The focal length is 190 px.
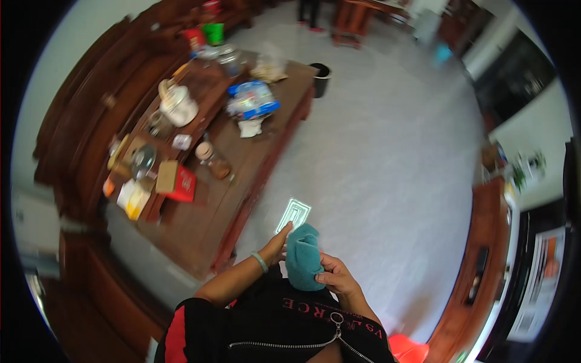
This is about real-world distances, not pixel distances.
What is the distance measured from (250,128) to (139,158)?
0.552 m

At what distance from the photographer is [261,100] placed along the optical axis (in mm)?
770

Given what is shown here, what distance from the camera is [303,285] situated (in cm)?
32.5

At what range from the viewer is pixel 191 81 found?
0.814m

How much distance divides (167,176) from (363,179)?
1.306 meters

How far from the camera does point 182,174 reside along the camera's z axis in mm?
656

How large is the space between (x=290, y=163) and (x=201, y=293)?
4.008 ft

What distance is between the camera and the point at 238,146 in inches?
34.26

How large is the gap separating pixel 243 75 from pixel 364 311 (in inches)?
43.39

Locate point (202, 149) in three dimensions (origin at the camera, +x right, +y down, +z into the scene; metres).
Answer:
(-0.328, -0.129, 0.596)

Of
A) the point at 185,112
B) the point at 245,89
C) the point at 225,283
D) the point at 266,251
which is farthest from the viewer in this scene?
the point at 245,89

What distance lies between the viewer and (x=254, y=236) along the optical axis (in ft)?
4.342

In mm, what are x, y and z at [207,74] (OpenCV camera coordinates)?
(-486, -615, 818)

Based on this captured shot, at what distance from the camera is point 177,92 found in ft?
1.983

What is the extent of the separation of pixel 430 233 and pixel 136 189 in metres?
2.015

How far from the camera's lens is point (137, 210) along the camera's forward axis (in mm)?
579

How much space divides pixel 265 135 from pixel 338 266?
73.8cm

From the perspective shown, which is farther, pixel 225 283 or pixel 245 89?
pixel 245 89

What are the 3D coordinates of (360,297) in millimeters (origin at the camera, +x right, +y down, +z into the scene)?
(147, 251, 340)

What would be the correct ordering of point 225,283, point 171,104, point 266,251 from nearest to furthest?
point 225,283 < point 266,251 < point 171,104

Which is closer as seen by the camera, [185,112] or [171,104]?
[171,104]

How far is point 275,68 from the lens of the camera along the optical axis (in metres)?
0.883
